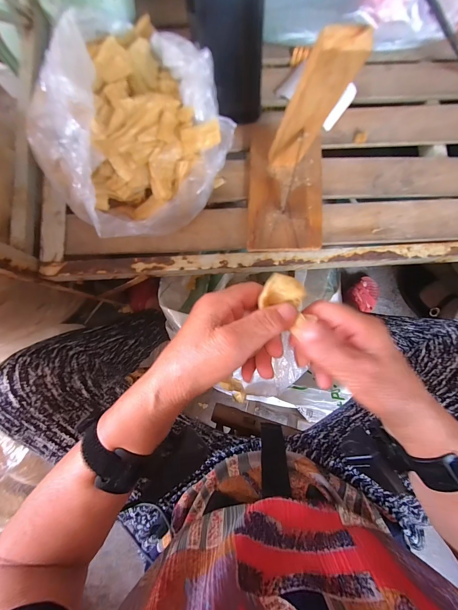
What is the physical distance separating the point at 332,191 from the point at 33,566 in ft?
1.620

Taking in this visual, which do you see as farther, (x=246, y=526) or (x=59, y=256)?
(x=59, y=256)

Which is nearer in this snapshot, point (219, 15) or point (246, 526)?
point (246, 526)

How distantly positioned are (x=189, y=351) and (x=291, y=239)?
23.7cm

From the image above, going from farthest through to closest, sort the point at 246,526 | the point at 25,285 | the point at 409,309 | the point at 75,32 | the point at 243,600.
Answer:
the point at 409,309
the point at 25,285
the point at 75,32
the point at 246,526
the point at 243,600

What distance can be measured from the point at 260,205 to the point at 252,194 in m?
0.021

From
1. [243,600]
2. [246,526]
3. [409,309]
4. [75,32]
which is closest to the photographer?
[243,600]

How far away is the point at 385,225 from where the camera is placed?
1.229 feet

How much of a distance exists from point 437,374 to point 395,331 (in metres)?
0.125

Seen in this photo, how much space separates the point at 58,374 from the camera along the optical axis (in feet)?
1.047

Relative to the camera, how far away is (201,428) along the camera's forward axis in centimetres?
39.8

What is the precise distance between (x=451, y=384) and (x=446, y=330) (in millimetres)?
88

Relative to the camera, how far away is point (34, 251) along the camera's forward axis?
35.7cm

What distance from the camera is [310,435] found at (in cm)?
37.9

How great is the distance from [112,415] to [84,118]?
0.292 metres

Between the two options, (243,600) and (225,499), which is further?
(225,499)

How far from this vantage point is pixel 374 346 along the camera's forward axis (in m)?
0.190

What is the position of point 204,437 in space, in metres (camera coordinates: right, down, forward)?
(-0.035, 0.192, 0.380)

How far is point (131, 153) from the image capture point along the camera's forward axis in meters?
0.302

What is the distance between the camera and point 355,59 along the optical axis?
0.206 meters

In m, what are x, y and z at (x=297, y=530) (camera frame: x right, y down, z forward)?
(0.062, 0.205, 0.237)

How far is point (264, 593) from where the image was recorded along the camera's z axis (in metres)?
0.188

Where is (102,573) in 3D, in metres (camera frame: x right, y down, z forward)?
(-0.310, 0.657, 0.640)
